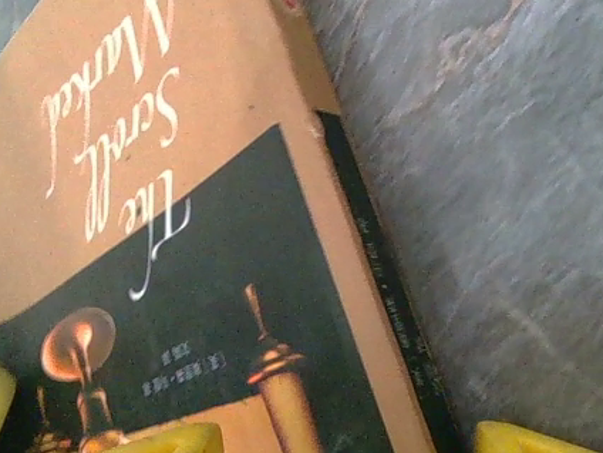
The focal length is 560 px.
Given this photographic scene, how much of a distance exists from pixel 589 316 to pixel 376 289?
0.032 m

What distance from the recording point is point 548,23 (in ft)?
0.259

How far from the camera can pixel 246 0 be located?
0.102 m

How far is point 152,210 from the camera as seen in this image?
0.123 metres

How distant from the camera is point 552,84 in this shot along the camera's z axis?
0.079 metres

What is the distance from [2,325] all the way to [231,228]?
10.7cm

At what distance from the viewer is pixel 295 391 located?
99 millimetres

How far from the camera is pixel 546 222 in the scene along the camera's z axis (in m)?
0.081

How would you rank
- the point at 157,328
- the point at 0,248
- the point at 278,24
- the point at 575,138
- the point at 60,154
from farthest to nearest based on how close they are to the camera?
the point at 0,248
the point at 60,154
the point at 157,328
the point at 278,24
the point at 575,138

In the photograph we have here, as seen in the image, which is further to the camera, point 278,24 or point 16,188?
point 16,188

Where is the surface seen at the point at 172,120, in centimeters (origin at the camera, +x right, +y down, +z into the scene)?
(-2.6, -2.2, 11.6)

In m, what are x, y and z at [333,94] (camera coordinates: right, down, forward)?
(0.006, -0.024, 0.103)

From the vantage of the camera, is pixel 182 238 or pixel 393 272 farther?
pixel 182 238

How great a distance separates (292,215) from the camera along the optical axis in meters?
0.097

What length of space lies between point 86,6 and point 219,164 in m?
0.057

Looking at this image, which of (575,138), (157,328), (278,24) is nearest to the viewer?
(575,138)

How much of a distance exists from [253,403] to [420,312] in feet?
0.119

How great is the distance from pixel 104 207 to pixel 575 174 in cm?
10.3

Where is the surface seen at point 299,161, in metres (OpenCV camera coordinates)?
(0.000, -0.011, 0.095)

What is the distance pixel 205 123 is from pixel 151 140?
0.017 meters

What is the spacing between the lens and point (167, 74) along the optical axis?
11.6cm

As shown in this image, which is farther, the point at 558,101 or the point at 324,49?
the point at 324,49

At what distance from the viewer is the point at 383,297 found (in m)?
0.088
